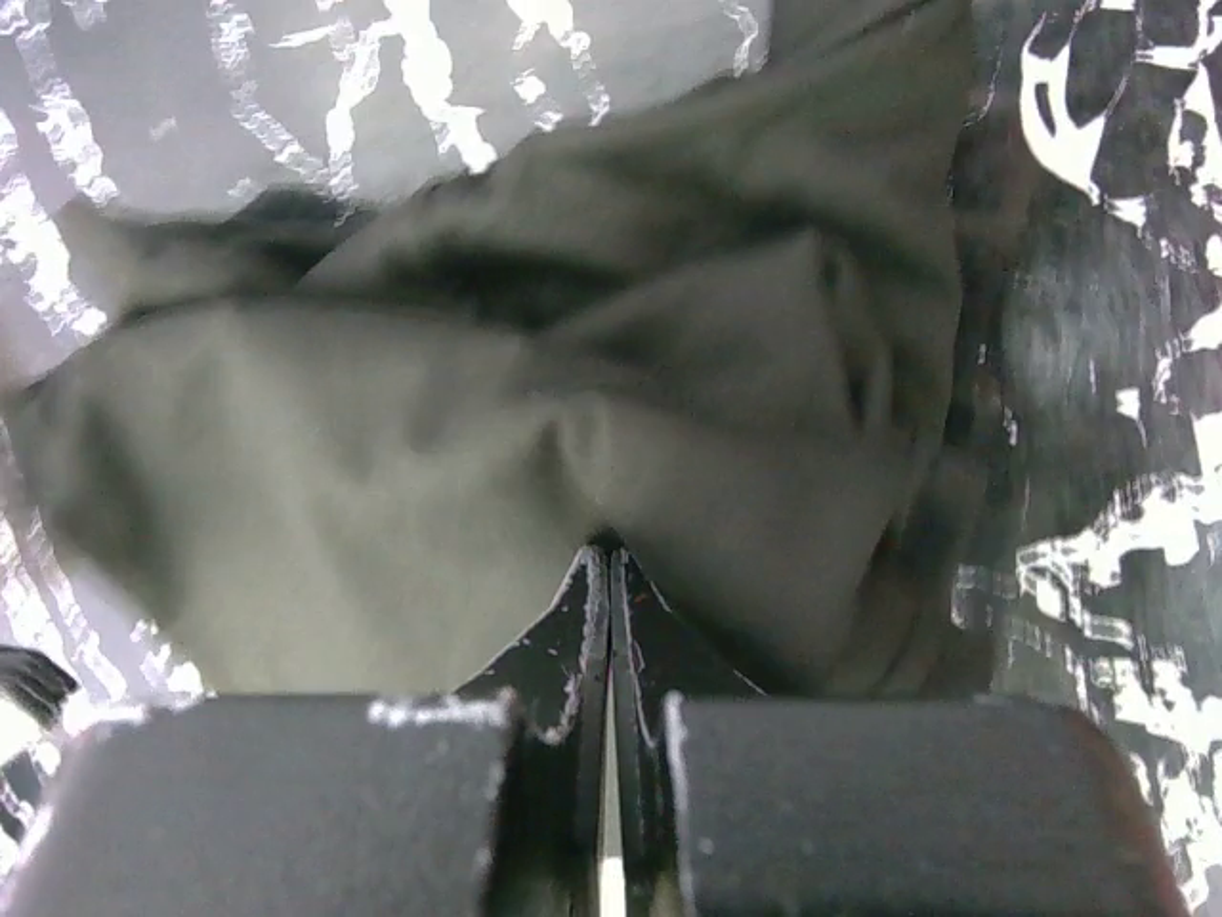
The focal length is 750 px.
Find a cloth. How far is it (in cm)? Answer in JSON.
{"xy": [340, 447], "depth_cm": 15.2}
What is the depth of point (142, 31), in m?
0.21
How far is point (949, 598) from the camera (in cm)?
17.5
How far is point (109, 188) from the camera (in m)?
0.23
